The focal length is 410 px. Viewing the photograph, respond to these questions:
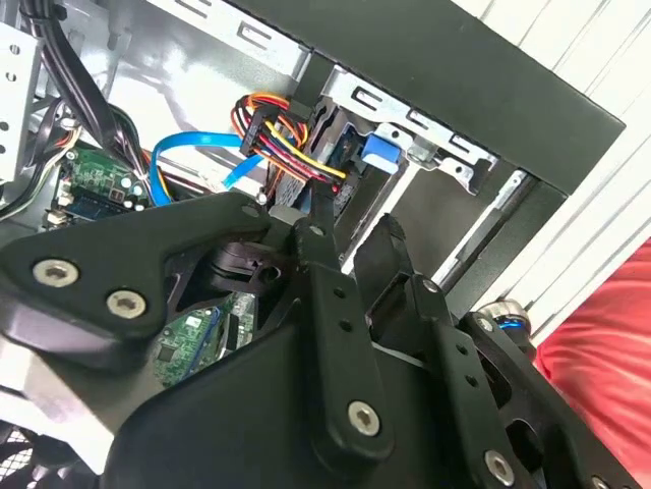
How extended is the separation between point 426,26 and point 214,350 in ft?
1.00

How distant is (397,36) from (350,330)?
11.2 centimetres

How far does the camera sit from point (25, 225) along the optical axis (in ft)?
1.12

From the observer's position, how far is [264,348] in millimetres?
76

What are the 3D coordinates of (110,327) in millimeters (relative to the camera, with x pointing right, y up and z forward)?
(-32, -13, 61)

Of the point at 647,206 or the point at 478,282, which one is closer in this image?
the point at 478,282

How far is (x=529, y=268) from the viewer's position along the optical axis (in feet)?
1.41

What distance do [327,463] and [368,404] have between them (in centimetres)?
1.1

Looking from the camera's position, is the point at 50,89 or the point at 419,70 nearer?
the point at 419,70

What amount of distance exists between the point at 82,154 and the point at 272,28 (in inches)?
9.33

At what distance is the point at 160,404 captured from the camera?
0.192 feet

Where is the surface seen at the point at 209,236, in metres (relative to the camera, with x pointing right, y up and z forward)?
(-0.026, 0.001, 0.092)

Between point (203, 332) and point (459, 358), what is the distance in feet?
1.19

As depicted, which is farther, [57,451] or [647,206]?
[647,206]

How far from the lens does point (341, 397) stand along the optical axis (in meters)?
0.06

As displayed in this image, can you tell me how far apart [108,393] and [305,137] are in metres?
0.19

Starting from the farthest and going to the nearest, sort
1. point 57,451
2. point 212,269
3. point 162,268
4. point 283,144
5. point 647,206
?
1. point 647,206
2. point 57,451
3. point 283,144
4. point 212,269
5. point 162,268

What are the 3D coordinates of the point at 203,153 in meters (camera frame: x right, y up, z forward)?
(-0.099, 0.074, 0.333)

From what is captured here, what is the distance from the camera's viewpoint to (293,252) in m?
0.11

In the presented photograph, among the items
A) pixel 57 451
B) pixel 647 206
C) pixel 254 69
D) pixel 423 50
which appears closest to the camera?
pixel 423 50

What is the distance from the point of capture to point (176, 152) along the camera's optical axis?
1.083ft

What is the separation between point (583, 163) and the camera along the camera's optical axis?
0.569 ft

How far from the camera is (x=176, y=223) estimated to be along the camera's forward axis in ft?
0.30
